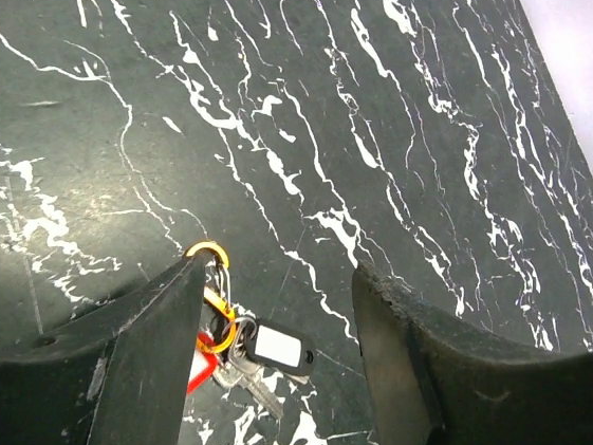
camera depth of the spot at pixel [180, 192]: 7.7 inches
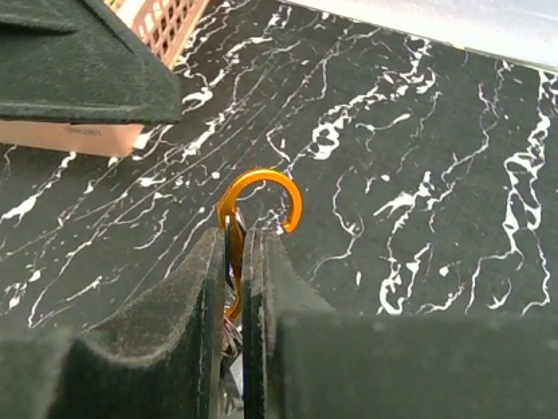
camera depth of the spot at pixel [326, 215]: 15.7 inches
